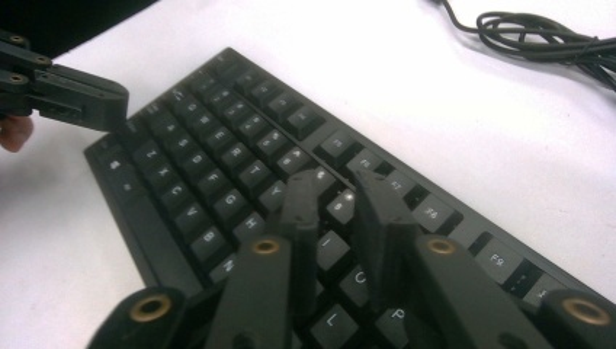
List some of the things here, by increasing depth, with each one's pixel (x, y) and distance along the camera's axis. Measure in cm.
1. black keyboard: [196, 173], 17.3 cm
2. coiled black cable: [536, 38], 19.4 cm

